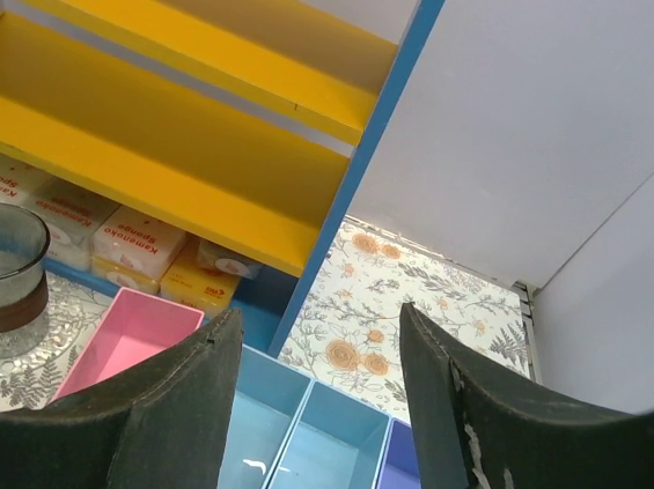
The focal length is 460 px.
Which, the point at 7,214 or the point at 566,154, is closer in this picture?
the point at 7,214

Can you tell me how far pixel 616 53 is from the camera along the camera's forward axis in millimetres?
513

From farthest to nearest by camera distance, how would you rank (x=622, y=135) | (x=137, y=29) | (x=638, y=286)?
(x=622, y=135) > (x=638, y=286) > (x=137, y=29)

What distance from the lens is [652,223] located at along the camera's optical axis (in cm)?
54.7

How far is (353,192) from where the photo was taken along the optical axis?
1.048 ft

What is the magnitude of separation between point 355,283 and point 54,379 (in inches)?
13.74

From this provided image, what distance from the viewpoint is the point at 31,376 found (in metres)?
0.377

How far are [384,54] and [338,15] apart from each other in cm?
18.4

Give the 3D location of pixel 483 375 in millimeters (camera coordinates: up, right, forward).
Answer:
(-26, 31, 89)

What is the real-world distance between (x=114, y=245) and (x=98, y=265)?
0.033m

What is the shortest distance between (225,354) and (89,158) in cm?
32.9

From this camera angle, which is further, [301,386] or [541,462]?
[301,386]

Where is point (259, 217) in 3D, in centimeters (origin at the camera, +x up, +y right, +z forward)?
(2.3, -5.9, 40.0)

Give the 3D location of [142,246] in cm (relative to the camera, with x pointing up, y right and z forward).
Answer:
(-0.2, -17.5, 43.0)

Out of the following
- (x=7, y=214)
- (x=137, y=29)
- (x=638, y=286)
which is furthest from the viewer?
(x=638, y=286)

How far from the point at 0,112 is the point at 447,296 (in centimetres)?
54.5

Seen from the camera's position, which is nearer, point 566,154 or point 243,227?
point 243,227

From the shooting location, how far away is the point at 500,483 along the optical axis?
0.064 metres

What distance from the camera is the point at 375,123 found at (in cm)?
28.2

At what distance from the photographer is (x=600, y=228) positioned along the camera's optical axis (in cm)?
63.9

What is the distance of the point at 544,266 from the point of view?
699mm

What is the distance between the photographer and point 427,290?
0.631m

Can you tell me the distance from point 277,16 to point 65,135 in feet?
0.684
